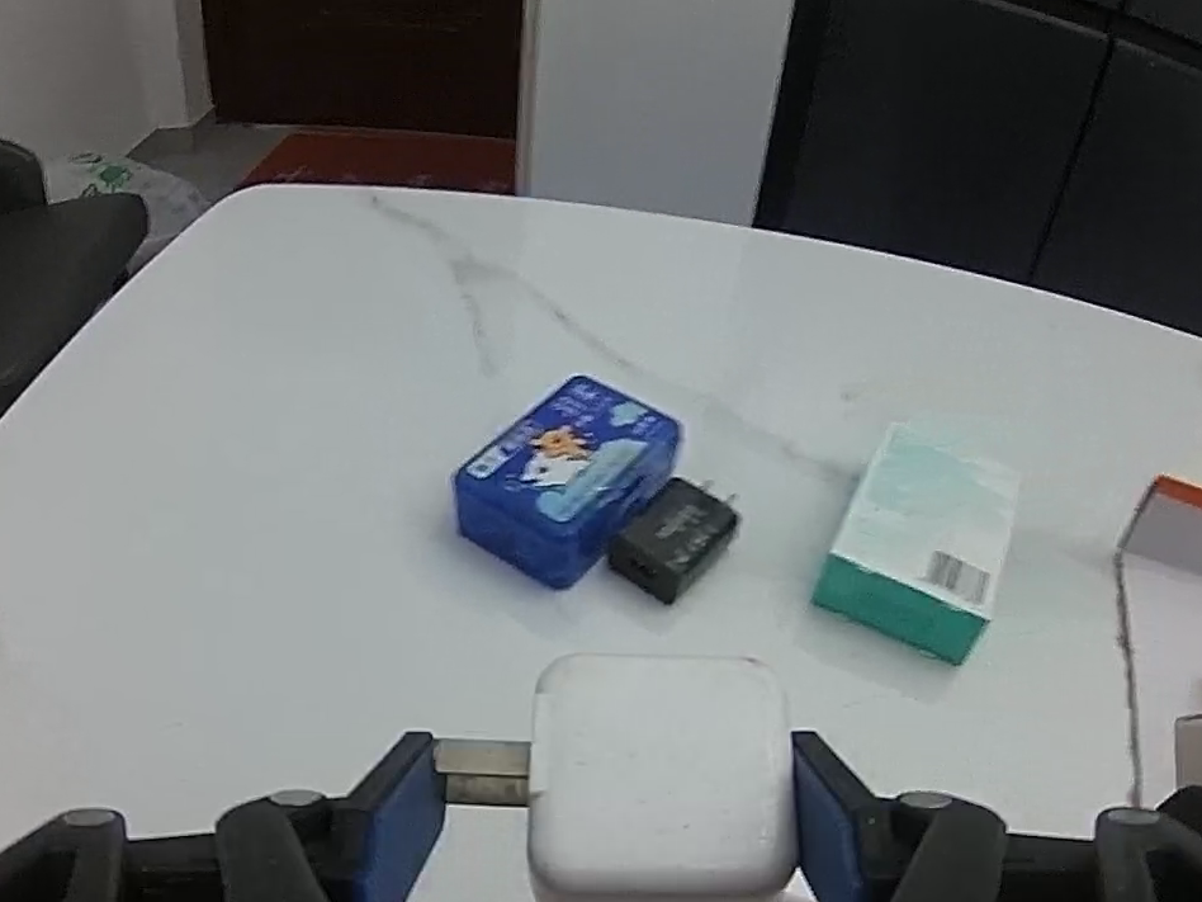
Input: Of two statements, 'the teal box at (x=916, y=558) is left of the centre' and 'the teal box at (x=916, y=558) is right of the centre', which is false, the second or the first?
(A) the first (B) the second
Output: (A)
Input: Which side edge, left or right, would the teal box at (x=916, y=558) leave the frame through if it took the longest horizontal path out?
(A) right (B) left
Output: (B)
